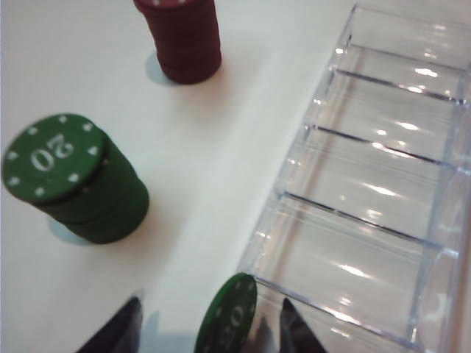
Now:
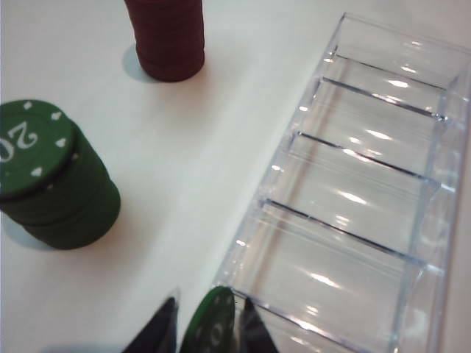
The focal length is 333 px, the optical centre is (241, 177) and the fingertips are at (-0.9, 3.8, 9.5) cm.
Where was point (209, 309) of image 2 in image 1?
[230, 293]
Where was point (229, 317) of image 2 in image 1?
[251, 301]
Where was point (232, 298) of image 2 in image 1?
[254, 284]
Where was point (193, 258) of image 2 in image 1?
[217, 249]
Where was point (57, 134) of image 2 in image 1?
[89, 143]
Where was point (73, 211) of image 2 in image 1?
[106, 210]
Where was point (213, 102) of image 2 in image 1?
[230, 101]
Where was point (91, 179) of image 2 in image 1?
[121, 181]
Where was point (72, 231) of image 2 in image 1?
[107, 227]
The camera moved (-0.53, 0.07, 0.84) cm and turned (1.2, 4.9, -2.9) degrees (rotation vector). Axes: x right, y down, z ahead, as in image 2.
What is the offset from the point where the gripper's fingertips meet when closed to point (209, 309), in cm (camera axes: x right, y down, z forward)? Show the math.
In image 1: (230, 293)
Lens distortion: small
With the camera's turn undone = (230, 293) rotated by (-1.2, -4.9, 2.9) degrees = (195, 300)
Disparity in x = 195 − 209 = -14 px
Pixels from centre = 195 − 241 = -46 px
Depth = (focal length × move right − pixels from centre × move ahead) ÷ disparity = (333 × (-0.53) − (-46) × 0.84) ÷ (-14) = (-176.49 − (-38.64)) ÷ (-14) = -137.85 ÷ (-14) = 9.8 cm
Right of the camera = (x − centre x) × depth ÷ focal length = (209 − 241) × 9.8 ÷ 333 = -0.9 cm
Down from the camera = (y − centre y) × depth ÷ focal length = (309 − 177) × 9.8 ÷ 333 = 3.9 cm
From the fingertips = (right, down, depth) − fingertips = (-0.9, 3.9, 9.8) − (-0.9, 3.8, 9.5) = (0.0, 0.1, 0.3) cm
Between the fingers? yes
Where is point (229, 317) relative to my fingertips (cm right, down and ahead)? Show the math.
In image 1: (251, 301)
Lens distortion: small
With the camera's turn undone = (251, 301) rotated by (-1.2, -4.9, 2.9) degrees = (216, 309)
Disparity in x = 216 − 229 = -13 px
Pixels from centre = 216 − 241 = -25 px
Depth = (focal length × move right − pixels from centre × move ahead) ÷ disparity = (333 × (-0.53) − (-25) × 0.84) ÷ (-13) = (-176.49 − (-21)) ÷ (-13) = -155.49 ÷ (-13) = 12.0 cm
Right of the camera = (x − centre x) × depth ÷ focal length = (229 − 241) × 12.0 ÷ 333 = -0.4 cm
Down from the camera = (y − centre y) × depth ÷ focal length = (317 − 177) × 12.0 ÷ 333 = 5.0 cm
From the fingertips = (right, down, depth) − fingertips = (-0.4, 5.0, 12.0) − (-0.9, 3.8, 9.5) = (0.5, 1.2, 2.5) cm
Between the fingers? no
